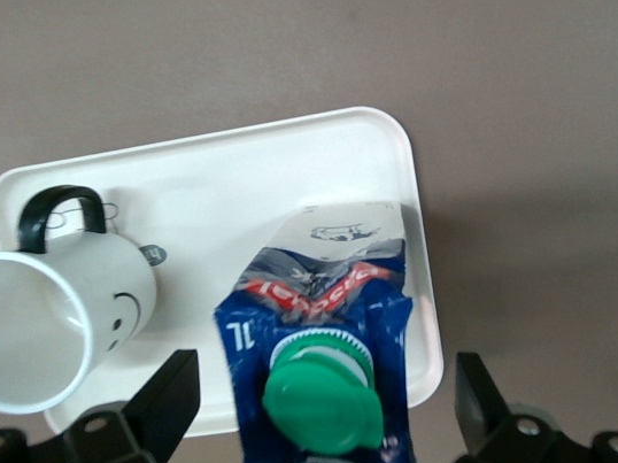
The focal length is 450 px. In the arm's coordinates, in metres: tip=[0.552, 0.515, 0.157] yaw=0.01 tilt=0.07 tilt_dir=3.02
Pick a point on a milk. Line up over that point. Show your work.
Milk: at (324, 373)
Spot straight below the gripper: (332, 364)
Offset right in the picture ≈ 0.004 m
Offset up in the picture ≈ 0.018 m, ignoring height (the point only appears below the landing spot because of the viewpoint)
Picture right, in the arm's axes = (cos(yaw), sin(yaw)) = (cos(0.01), sin(0.01)) = (1.000, 0.010)
Picture up, in the arm's axes = (-sin(yaw), cos(yaw)) = (-0.010, 1.000)
Move = offset right × picture right + offset up × picture up = 0.004 × (1.000, 0.010) + 0.018 × (-0.010, 1.000) = (0.004, 0.018) m
Target = tip + move = (0.552, 0.515) + (0.004, 0.018) = (0.556, 0.533) m
Distance to move = √(0.004² + 0.018²) = 0.018 m
Lined up already (within 0.02 m)? 0.018 < 0.02, so yes
